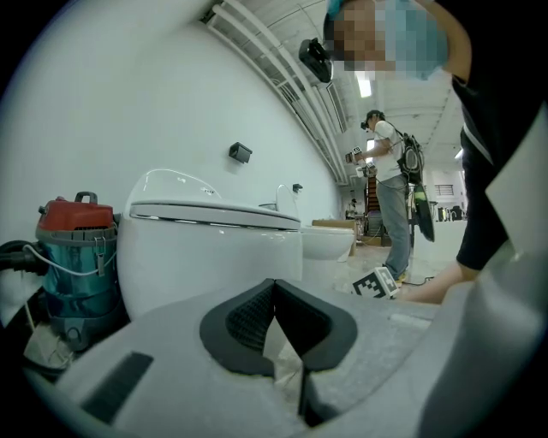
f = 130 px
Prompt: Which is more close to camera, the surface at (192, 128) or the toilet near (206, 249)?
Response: the toilet near (206, 249)

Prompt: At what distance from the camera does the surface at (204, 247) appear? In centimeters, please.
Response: 11.9 centimeters

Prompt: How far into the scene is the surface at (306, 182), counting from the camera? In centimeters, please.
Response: 235.2 centimeters

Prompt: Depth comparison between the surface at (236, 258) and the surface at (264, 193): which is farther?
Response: the surface at (264, 193)

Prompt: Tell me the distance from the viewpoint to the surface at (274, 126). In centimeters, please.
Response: 155.6 centimeters

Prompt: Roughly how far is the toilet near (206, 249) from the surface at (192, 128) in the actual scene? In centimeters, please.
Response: 106.3 centimeters

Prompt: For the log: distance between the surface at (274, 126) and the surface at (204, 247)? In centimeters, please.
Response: 192.8 centimeters

